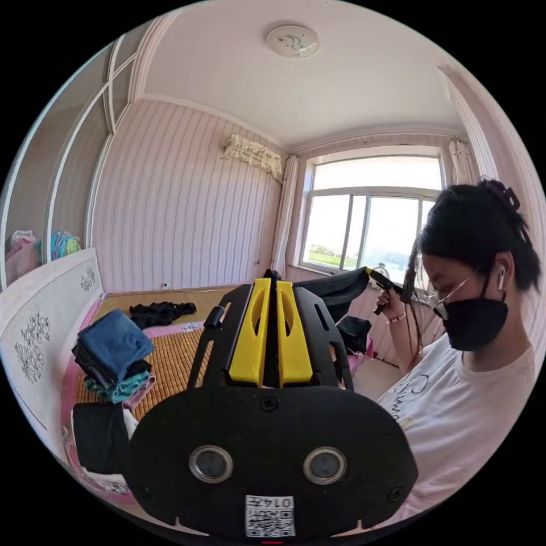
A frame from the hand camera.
Could you check which is nearer to the camera, the surface at column 259, row 267 or the surface at column 187, row 351?

The surface at column 187, row 351

Estimate, in the real 3D scene, the distance from the surface at column 259, row 267 to the surface at column 218, row 295. Give it in meters. No need to be exact.

1.1 metres

How much further from the lens than the surface at column 169, row 363 is the surface at column 283, row 205 in meters? No need to be exact.

2.0 metres

need distance the surface at column 283, row 205 to the surface at column 169, row 363
Give it in meters. No need to be exact.

2.9 metres

Find which of the surface at column 246, row 259 and the surface at column 169, row 283 lies farther from the camera.

The surface at column 246, row 259

Report the depth value at the surface at column 218, row 295. Give it in meters. No need to be exact.

2.2 metres

How far do you reckon the surface at column 169, row 283 is from the surface at column 246, row 259 in meters? No need to be exact.

1.4 metres

